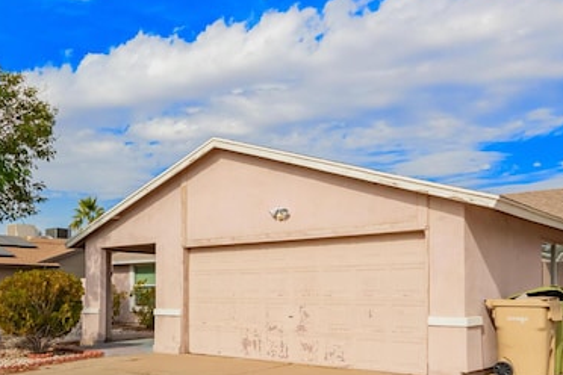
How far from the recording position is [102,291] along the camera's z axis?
16038mm

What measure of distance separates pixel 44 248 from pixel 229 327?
2254cm

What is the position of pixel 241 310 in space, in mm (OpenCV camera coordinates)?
(-831, 2591, 12541)

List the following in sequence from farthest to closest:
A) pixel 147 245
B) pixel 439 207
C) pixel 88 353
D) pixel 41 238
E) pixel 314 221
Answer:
1. pixel 41 238
2. pixel 147 245
3. pixel 88 353
4. pixel 314 221
5. pixel 439 207

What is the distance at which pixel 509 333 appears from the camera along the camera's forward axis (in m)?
9.14

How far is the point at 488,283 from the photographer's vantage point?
9654 millimetres

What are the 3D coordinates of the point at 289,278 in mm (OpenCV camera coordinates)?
(170, 1799, 11691)

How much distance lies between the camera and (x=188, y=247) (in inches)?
538

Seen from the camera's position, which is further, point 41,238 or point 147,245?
point 41,238

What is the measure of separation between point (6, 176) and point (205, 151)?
225 inches

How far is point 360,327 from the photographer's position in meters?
10.4

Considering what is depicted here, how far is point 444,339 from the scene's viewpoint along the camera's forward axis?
29.8 feet

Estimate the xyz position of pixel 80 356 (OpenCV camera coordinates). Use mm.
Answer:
(-4303, 3652, 13116)

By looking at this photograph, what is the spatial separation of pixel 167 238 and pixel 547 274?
8.60 m

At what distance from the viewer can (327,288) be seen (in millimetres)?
10991

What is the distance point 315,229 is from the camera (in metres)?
11.1

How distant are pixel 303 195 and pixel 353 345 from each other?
2944 millimetres

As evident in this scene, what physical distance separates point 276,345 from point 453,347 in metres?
3.98

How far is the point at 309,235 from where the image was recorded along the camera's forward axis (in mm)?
11178

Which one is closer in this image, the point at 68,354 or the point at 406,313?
the point at 406,313

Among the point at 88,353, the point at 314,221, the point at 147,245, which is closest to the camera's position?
the point at 314,221

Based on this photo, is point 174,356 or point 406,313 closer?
point 406,313

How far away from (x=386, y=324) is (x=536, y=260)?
3799 millimetres
